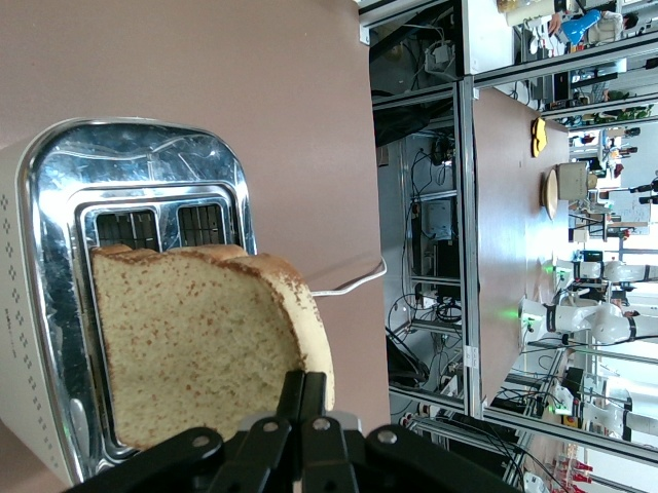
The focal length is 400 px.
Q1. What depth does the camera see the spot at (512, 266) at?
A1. 1.74 m

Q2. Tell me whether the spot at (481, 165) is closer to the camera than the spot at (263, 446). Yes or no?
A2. No

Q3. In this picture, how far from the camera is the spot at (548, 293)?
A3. 2.45 m

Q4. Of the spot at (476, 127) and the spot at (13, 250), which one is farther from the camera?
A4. The spot at (476, 127)

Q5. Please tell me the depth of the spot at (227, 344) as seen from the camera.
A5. 0.18 m

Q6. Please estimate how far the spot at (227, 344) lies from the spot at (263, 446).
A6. 0.08 m

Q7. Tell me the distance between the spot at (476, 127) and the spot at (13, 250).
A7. 1.33 m

